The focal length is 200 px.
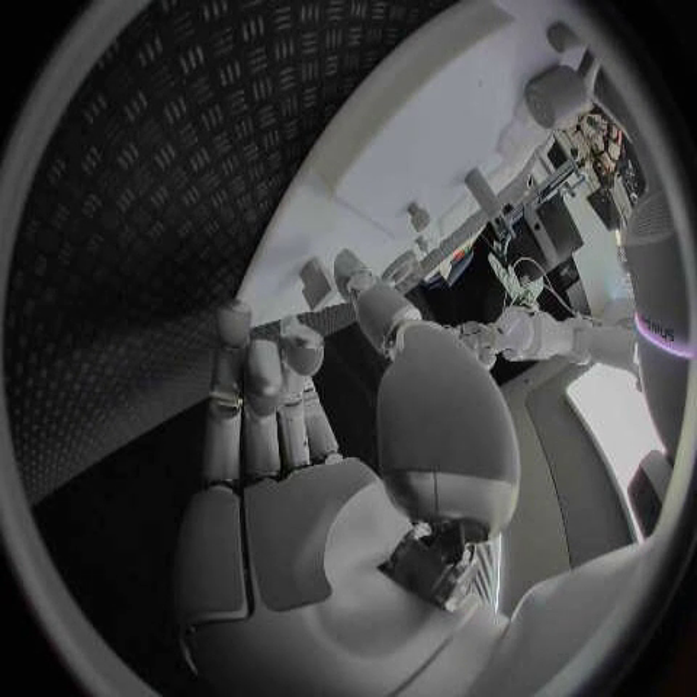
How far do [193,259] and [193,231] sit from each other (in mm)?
14

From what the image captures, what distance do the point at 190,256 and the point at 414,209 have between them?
0.14 m

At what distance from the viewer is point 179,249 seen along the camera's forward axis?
0.06m

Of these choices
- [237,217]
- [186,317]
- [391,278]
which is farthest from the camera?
[391,278]

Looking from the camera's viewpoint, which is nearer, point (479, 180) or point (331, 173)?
point (331, 173)

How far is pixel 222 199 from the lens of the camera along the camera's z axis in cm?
6.2

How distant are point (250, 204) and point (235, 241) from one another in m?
0.02

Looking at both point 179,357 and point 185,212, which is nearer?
point 185,212

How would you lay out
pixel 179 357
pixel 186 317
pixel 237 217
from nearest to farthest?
pixel 237 217
pixel 186 317
pixel 179 357

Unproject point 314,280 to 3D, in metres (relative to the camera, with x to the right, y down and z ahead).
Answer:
(-0.019, -0.036, 0.127)

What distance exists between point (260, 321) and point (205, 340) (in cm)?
4.8

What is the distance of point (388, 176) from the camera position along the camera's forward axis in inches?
3.17

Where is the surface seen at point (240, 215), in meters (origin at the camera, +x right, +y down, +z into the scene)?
(-0.047, -0.049, 0.075)

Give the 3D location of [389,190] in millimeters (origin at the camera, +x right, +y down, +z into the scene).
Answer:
(25, -69, 92)

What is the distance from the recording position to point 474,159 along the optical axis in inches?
4.02

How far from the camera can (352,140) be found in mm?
60

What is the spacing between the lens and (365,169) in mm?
69

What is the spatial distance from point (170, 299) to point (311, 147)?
0.304 ft

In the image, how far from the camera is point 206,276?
8.7 cm

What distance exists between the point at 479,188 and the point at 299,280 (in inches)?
6.52

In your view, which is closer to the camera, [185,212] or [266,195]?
[185,212]

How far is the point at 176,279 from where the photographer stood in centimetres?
7.3

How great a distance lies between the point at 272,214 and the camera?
8.7 cm
